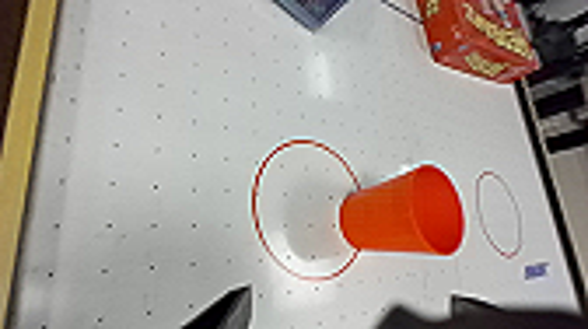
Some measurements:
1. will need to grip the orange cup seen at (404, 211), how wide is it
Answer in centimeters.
5.7 centimeters
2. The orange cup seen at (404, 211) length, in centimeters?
10.0 centimeters
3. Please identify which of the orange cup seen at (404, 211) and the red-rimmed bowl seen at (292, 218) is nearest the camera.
the orange cup
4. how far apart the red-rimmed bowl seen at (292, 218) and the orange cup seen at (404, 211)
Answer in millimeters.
90 millimeters
